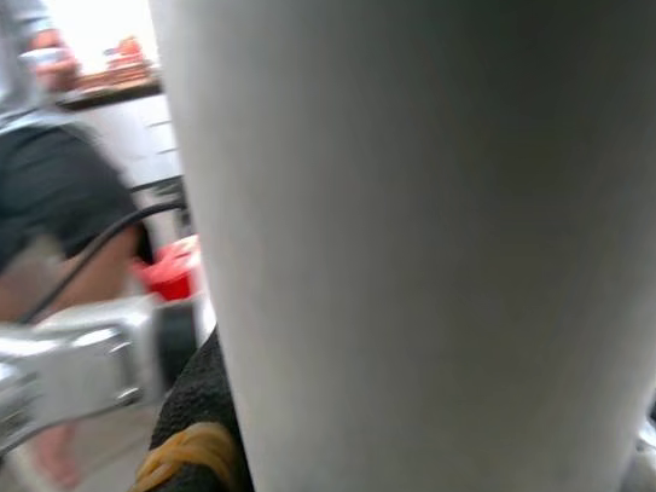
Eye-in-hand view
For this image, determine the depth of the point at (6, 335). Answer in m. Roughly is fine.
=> 0.23 m
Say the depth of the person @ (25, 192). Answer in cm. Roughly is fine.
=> 93 cm
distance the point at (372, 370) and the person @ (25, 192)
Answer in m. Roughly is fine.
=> 1.05 m
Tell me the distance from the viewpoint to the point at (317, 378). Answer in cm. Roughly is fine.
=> 6 cm
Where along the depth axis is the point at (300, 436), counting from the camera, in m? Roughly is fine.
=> 0.07 m
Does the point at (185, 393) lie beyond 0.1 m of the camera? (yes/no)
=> No
